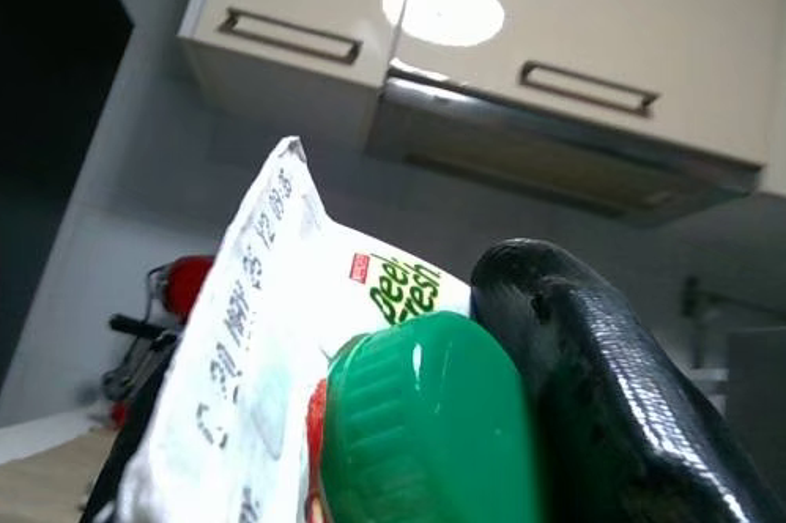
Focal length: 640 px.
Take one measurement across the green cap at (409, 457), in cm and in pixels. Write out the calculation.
Real span ≈ 2.3 cm
Endpoints: (320, 467), (533, 444)
Apparent span = √((533 - 320)² + (467 - 444)²) = 214 px
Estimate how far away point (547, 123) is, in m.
0.876
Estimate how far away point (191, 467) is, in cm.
6.4
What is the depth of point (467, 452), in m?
0.062
